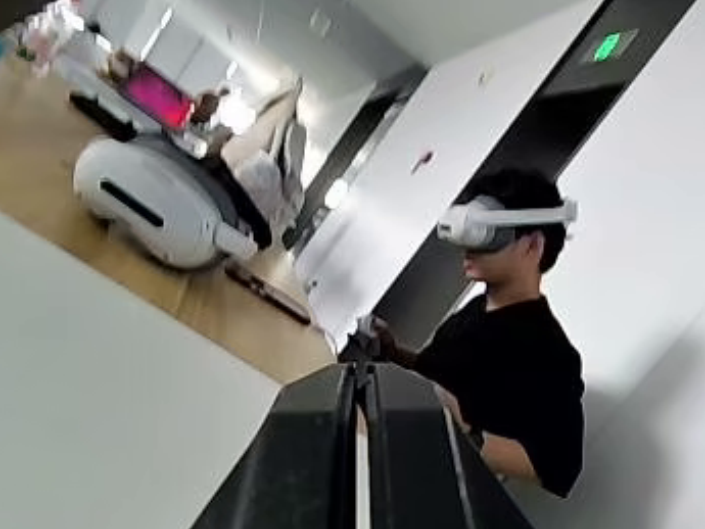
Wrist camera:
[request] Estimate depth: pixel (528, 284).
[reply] 122.5cm
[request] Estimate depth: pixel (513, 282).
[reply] 121.7cm
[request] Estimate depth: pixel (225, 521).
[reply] 6.2cm
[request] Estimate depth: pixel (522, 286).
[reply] 122.4cm
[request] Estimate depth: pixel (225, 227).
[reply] 63.3cm
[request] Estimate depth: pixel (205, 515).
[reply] 6.4cm
